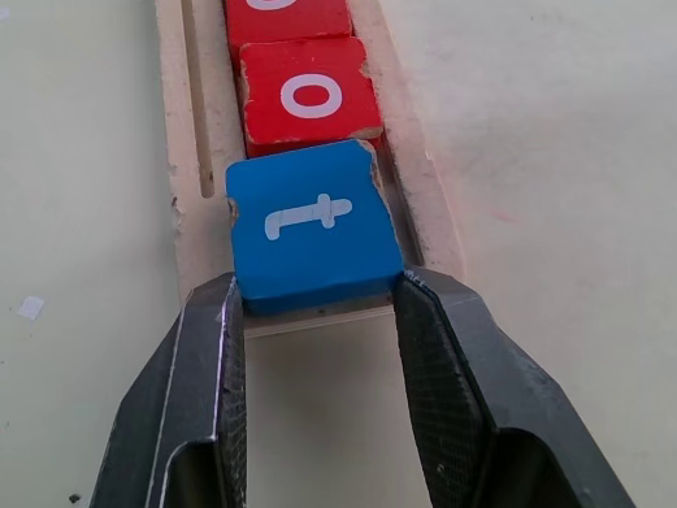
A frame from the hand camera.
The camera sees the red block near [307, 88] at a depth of 11.9 cm.
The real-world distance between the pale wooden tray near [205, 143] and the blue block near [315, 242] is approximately 4.5 cm.
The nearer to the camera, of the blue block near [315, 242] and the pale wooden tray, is the blue block.
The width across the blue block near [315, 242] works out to 3.0 cm.
